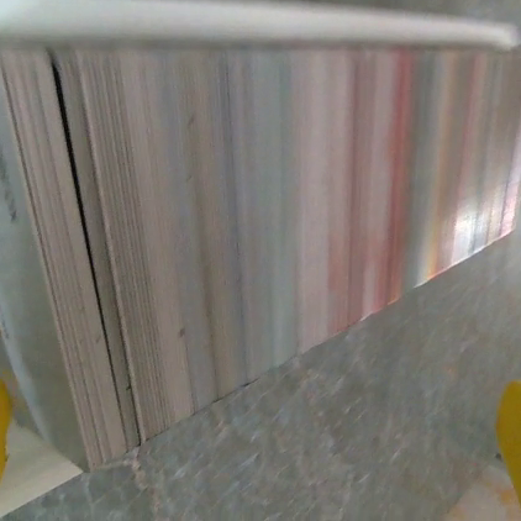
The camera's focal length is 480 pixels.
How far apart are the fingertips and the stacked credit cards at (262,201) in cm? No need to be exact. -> 4
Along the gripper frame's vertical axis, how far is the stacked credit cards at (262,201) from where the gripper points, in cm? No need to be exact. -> up: 3
